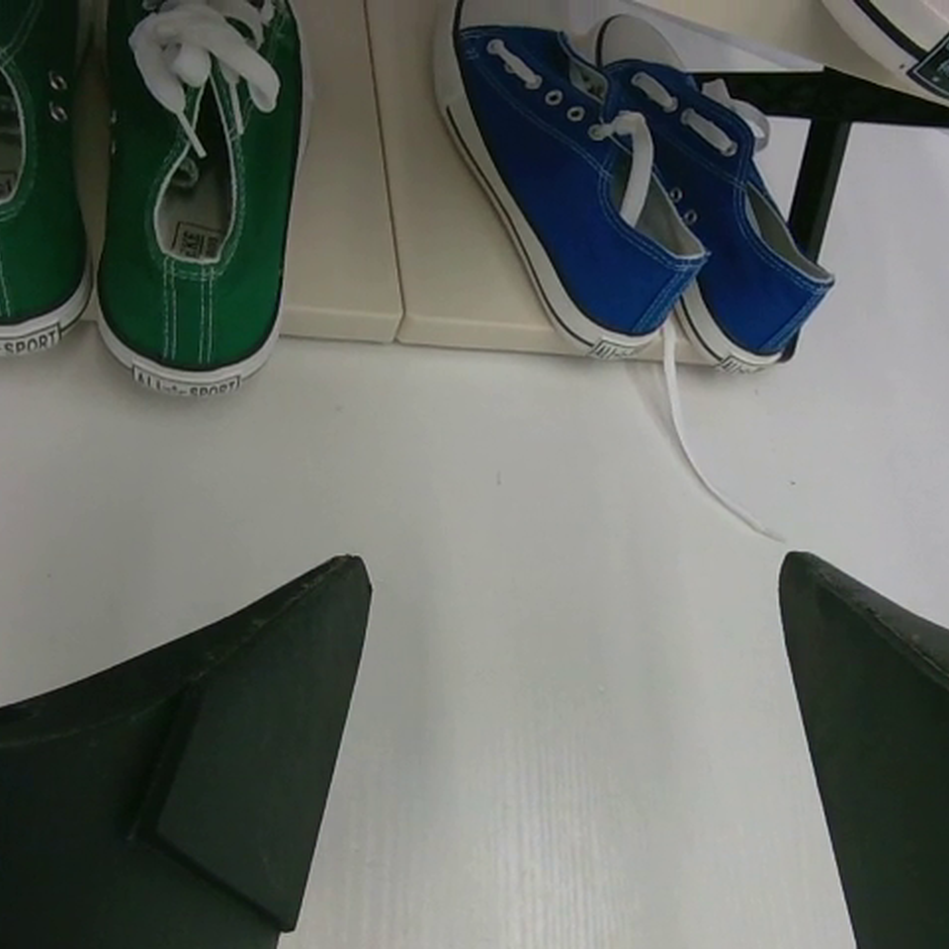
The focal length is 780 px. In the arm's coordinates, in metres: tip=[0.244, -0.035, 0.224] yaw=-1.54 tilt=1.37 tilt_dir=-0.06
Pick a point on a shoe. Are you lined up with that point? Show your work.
Shoe: pixel (206, 74)
Going straight down, the gripper lands at: (361, 734)
Offset right in the image ≈ -0.108 m
Offset up in the image ≈ 0.212 m
Image right, in the arm's axes = (cos(yaw), sin(yaw)) = (cos(-1.54), sin(-1.54)) = (0.031, -1.000)
Image up, in the arm's axes = (-sin(yaw), cos(yaw)) = (1.000, 0.031)
Move = offset right × image right + offset up × image up = -0.108 × (0.031, -1.000) + 0.212 × (1.000, 0.031) = (0.209, 0.115) m
Target = tip + move = (0.244, -0.035) + (0.209, 0.115) = (0.453, 0.080) m
Distance to move = √(0.209² + 0.115²) = 0.239 m
Lined up (within 0.02 m)? 0.239 ≥ 0.02, so no
